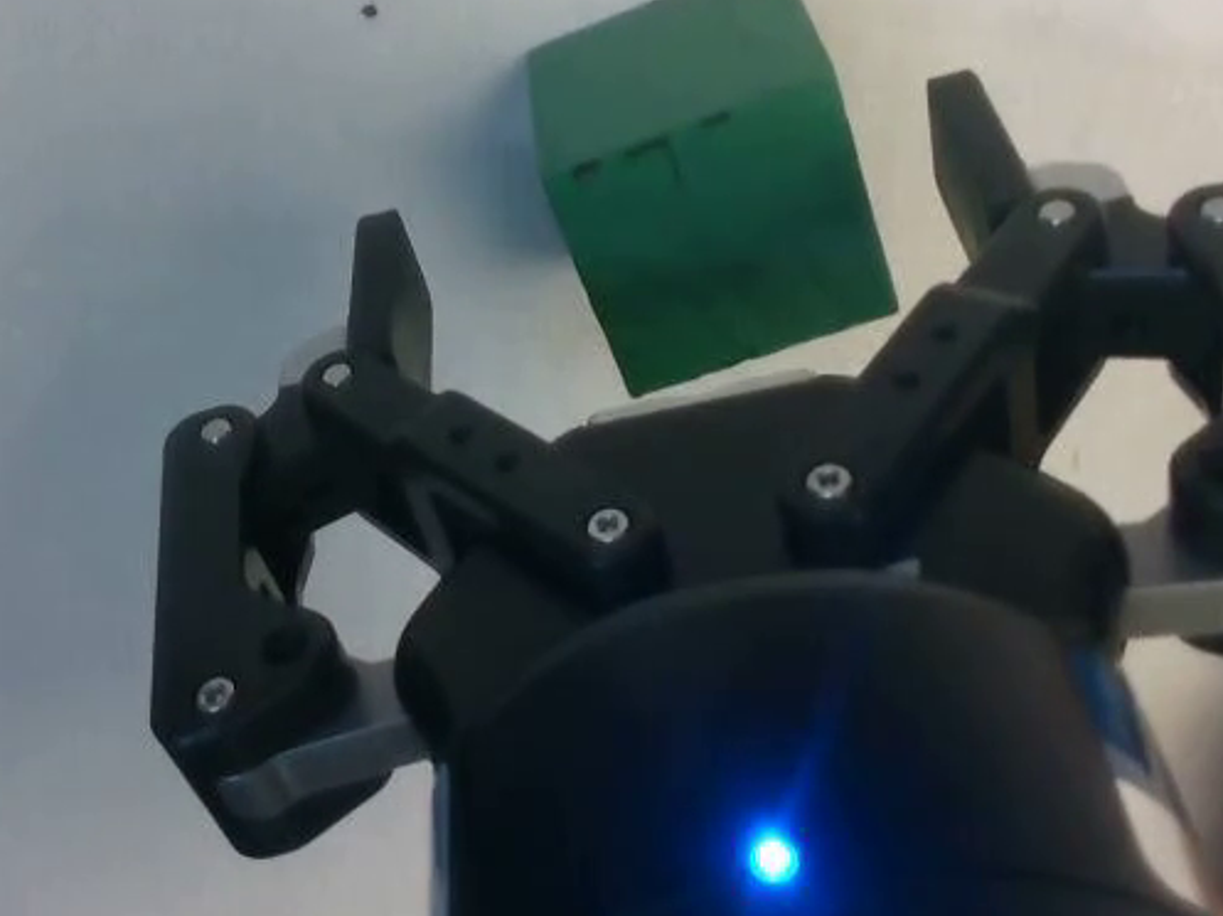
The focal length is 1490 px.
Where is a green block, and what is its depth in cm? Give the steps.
Location: (714, 205)
Edges: (559, 222), (849, 128)
Size in the image = sqrt((849 - 559)^2 + (222 - 128)^2) = 305 px
Real size ≈ 4.6 cm
Distance = focal length * real size / size in the image = 1490 * 4.6 / 305 = 22.5 cm
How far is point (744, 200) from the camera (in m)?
0.23
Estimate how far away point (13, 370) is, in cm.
32.3
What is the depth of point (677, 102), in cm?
23.3
